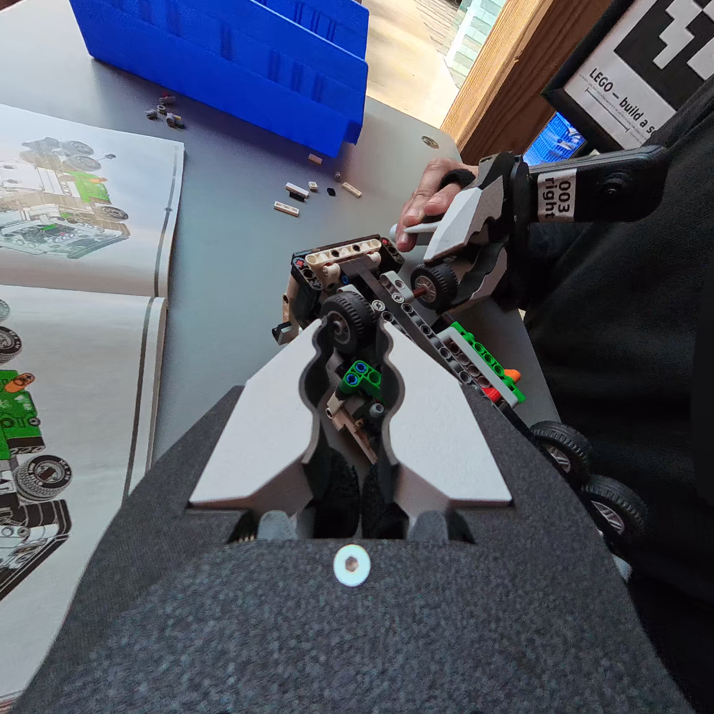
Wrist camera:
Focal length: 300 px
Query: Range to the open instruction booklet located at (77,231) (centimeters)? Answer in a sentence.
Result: The open instruction booklet located at (77,231) sits 19.4 cm from the camera.
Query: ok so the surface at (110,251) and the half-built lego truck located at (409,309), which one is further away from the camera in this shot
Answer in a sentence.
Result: In this photo, of the surface at (110,251) and the half-built lego truck located at (409,309), the more distant one is the surface at (110,251).
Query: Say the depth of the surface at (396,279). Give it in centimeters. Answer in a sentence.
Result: Along the camera's viewing axis, the surface at (396,279) is 16.9 cm out.
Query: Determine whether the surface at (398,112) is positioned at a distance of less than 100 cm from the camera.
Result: yes
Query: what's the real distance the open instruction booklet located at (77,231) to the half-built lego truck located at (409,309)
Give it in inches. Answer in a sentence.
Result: A string stretched from the open instruction booklet located at (77,231) to the half-built lego truck located at (409,309) would measure 8.6 in.
